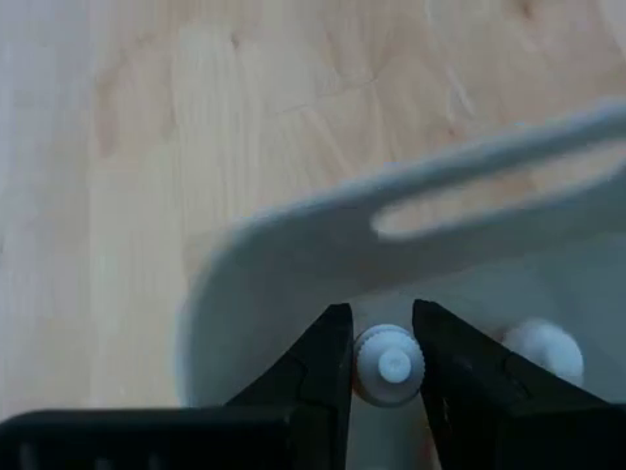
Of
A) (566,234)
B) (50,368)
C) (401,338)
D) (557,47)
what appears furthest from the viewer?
(50,368)

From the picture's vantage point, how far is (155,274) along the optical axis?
0.607 ft

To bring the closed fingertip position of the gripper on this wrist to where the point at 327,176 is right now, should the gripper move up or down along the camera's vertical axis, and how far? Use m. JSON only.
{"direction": "up", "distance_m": 0.044}

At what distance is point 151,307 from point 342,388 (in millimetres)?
132

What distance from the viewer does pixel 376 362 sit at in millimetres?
86

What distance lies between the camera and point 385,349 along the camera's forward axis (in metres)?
0.086

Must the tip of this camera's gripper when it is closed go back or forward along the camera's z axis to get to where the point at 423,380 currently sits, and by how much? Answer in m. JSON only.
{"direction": "back", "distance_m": 0.019}

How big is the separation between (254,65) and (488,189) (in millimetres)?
125

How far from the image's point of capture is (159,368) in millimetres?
171

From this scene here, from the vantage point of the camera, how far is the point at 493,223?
14.8 cm

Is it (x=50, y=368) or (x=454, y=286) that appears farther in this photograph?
(x=50, y=368)

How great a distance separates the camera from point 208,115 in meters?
0.204

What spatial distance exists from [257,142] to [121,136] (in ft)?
0.245

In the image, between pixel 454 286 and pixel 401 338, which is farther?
pixel 454 286

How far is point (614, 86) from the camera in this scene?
0.153 metres

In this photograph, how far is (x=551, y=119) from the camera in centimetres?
15.6

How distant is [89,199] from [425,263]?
0.529 ft

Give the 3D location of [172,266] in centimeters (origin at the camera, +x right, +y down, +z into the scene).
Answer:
(-5.9, 1.4, 18.4)

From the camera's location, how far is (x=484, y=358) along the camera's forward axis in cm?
7.1

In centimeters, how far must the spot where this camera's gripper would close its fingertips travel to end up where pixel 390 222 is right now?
5.9

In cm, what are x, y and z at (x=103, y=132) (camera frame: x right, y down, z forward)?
(-10.5, -5.2, 22.0)

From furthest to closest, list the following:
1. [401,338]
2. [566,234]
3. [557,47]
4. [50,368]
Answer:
[50,368] > [557,47] > [566,234] > [401,338]

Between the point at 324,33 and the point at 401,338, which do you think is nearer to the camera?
the point at 401,338

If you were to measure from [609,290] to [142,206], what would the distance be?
0.621 feet

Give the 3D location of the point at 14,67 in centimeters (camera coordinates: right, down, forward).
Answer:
(-17.4, -9.8, 25.7)

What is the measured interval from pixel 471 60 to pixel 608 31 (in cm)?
5.3

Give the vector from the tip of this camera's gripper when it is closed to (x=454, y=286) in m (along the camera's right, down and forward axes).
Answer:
(0.033, -0.002, 0.037)
